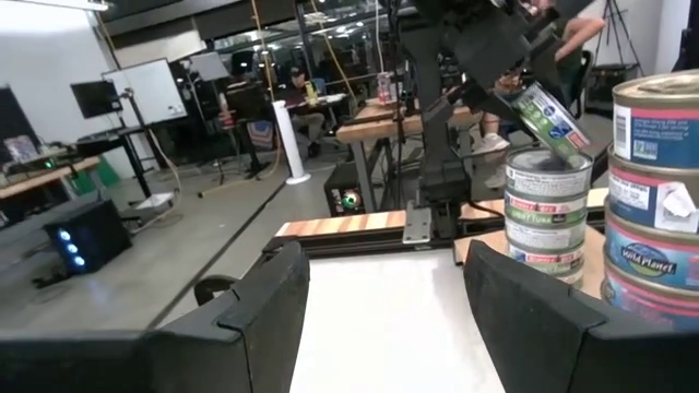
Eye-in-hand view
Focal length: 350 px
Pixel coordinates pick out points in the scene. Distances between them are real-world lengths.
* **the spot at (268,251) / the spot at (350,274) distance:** 0.218 m
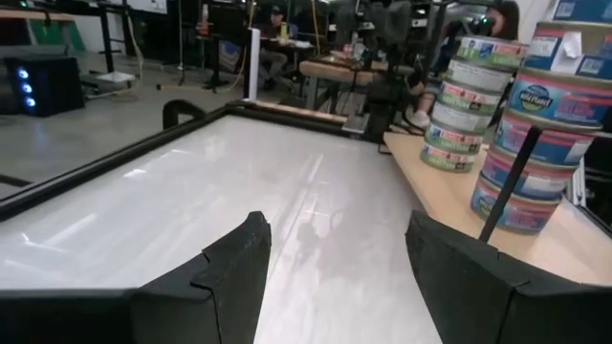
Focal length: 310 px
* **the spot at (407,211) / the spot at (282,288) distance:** 0.247 m
